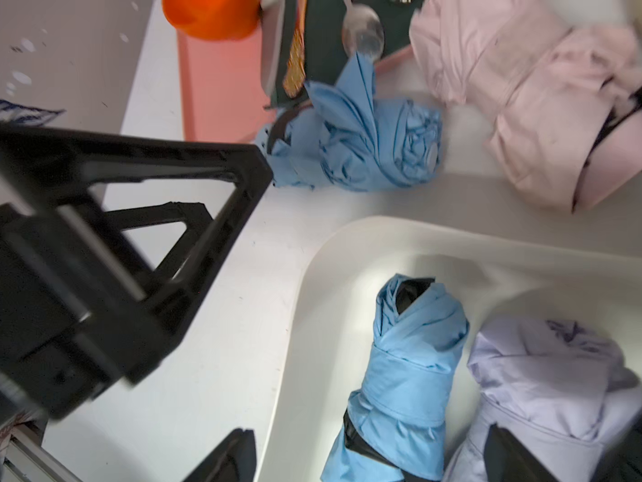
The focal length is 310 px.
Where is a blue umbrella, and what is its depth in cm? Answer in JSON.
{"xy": [385, 464], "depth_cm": 16.7}
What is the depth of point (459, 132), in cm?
24.1
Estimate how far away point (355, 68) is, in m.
0.205
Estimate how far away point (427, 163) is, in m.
0.212
